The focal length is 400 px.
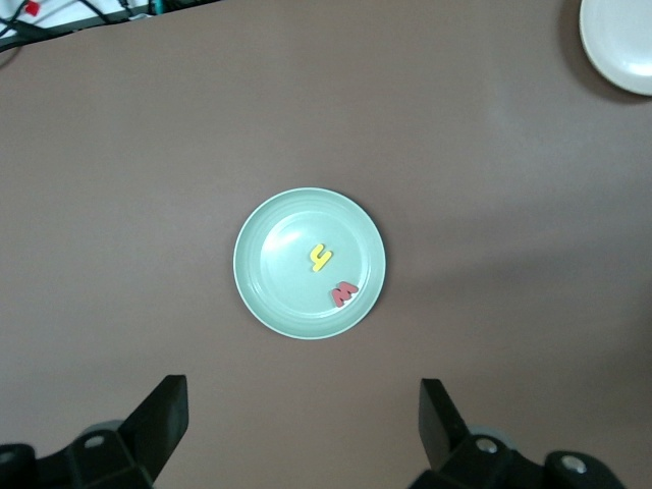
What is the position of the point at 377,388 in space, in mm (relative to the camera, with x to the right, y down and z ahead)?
(67, 195, 549)

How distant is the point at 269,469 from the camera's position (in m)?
0.562

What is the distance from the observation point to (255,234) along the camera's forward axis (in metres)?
0.527

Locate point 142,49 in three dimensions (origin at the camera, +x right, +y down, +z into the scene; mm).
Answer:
(-255, -272, 534)

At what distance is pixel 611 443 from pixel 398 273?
37.7 cm

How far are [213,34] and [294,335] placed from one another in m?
0.420

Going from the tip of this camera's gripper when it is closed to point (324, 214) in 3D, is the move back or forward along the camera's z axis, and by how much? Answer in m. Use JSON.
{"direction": "forward", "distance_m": 0.362}

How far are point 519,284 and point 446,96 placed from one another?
27.0 cm

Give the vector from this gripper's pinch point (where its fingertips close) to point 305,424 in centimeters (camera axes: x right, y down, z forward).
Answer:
(-2.4, 18.6, 39.2)

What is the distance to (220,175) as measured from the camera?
1.767ft

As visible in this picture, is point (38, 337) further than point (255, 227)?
Yes

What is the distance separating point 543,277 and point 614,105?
0.242 metres

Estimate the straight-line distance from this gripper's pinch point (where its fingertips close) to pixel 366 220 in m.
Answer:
0.367

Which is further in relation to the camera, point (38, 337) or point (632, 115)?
point (38, 337)

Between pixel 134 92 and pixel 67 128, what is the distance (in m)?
0.109

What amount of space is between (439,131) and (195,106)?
1.087ft

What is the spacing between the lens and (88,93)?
540 mm

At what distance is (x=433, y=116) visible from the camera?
1.714 ft

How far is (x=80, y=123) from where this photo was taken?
1.781 feet

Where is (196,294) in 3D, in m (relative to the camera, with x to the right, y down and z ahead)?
(-0.186, 0.064, 0.550)

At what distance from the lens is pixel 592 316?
53.1 cm

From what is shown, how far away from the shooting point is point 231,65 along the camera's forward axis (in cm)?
52.9

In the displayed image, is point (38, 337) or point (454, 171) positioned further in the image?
point (38, 337)

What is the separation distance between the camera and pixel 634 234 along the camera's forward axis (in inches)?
20.54

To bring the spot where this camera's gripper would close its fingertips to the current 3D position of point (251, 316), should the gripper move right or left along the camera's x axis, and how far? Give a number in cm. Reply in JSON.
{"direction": "left", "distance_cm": 9.8}
